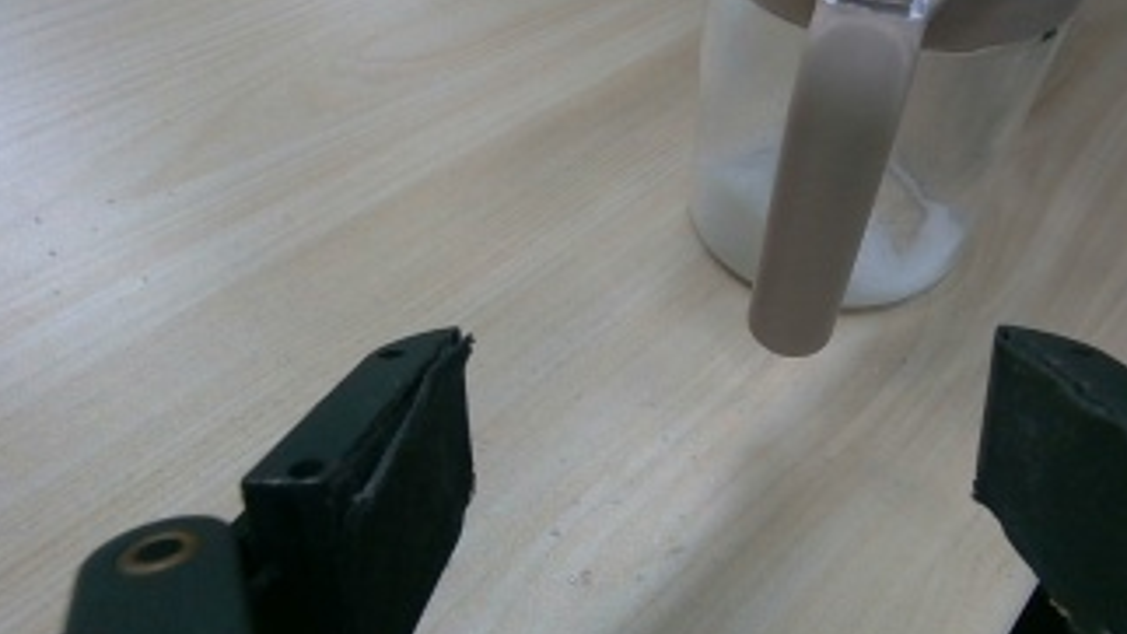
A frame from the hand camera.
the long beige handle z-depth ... 5 inches.
